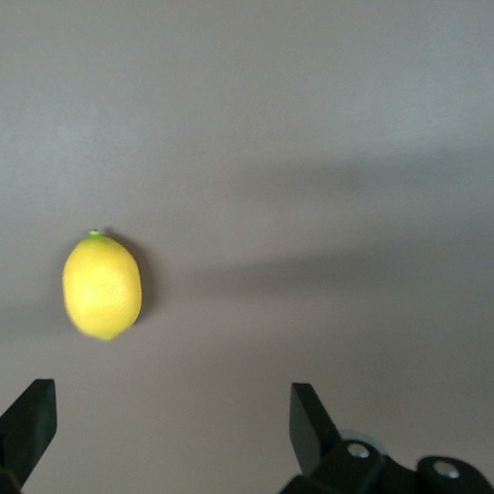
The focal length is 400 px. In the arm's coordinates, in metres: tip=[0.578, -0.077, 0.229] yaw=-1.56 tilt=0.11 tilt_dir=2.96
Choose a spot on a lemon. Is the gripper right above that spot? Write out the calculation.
Lemon: at (102, 286)
Spot straight below the gripper: (192, 270)
Gap right in the picture ≈ -0.068 m
Gap up in the picture ≈ 0.007 m, ignoring height (the point only appears below the landing spot because of the viewpoint)
Picture right, in the arm's axes = (cos(yaw), sin(yaw)) = (cos(-1.56), sin(-1.56)) = (0.011, -1.000)
Picture up, in the arm's axes = (-sin(yaw), cos(yaw)) = (1.000, 0.011)
Move = gap right × picture right + gap up × picture up = -0.068 × (0.011, -1.000) + 0.007 × (1.000, 0.011) = (0.006, 0.068) m
New position = tip + move = (0.578, -0.077) + (0.006, 0.068) = (0.584, -0.009) m
Distance to move = √(0.006² + 0.068²) = 0.068 m
Lined up (within 0.02 m)? 0.068 ≥ 0.02, so no
